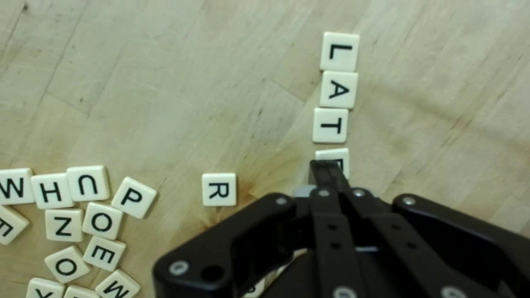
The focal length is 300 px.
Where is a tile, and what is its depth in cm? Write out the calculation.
Pixel: (135, 195)
Edges: (117, 190), (149, 206)
Size in pixels = sqrt((149 - 117)^2 + (206 - 190)^2) = 36 px
Physical size: about 1.9 cm
Depth = focal length * physical size / size in pixels = 300 * 1.9 / 36 = 15.8 cm
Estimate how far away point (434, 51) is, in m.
0.16
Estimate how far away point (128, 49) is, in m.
0.15
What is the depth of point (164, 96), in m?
0.16
